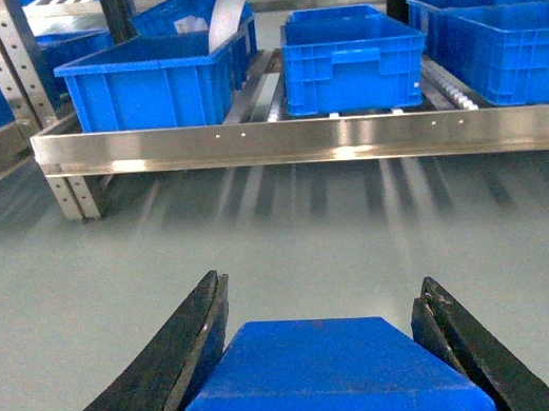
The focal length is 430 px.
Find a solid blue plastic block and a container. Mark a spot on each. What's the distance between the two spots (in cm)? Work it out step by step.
Solid blue plastic block: pixel (322, 371), depth ~ 7.3 cm
Container: pixel (346, 65), depth ~ 95.1 cm
Difference across the image ~ 32.1 cm
Depth difference = 95.1 - 7.3 = 87.8 cm
Distance = sqrt(difference across the image**2 + depth difference**2) = sqrt(32.1**2 + 87.8**2) = 93.5 cm
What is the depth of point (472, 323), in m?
0.075
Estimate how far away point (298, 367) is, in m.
0.075
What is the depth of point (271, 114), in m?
1.062
